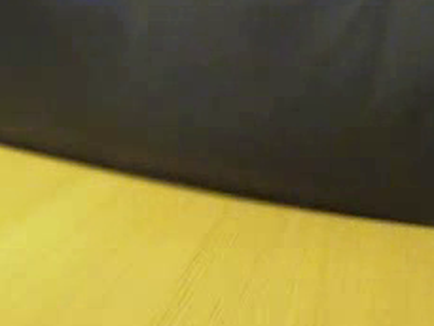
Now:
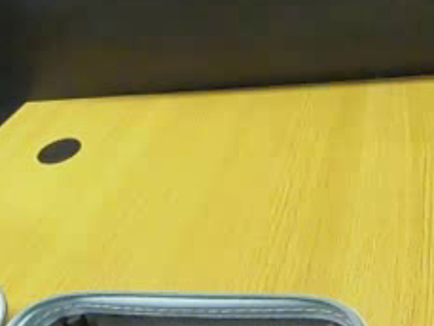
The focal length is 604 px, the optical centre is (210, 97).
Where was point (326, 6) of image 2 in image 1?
[69, 89]
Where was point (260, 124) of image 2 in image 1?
out of view
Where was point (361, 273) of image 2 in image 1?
out of view
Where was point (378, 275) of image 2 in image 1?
out of view
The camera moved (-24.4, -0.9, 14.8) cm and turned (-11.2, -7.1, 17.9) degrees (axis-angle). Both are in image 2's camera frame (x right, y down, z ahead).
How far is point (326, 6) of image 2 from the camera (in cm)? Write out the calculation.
Same point in image 1: (69, 89)
Lens distortion: too large to triangulate
Depth by eye ≈ 66.6 cm
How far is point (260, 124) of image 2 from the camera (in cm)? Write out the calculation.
Same point in image 1: out of view, so can't triangulate
Depth by eye ≈ 68.1 cm
